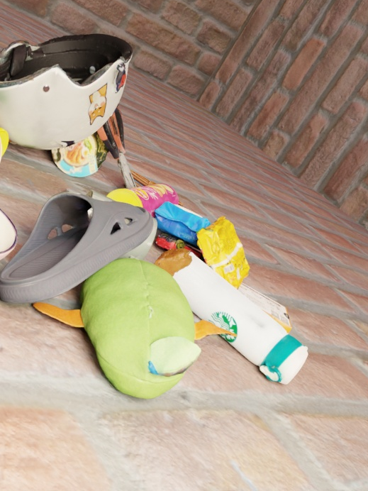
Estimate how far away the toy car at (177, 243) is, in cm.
109.5
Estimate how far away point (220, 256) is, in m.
1.014
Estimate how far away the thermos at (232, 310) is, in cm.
90.7
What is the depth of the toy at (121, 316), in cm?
71.5
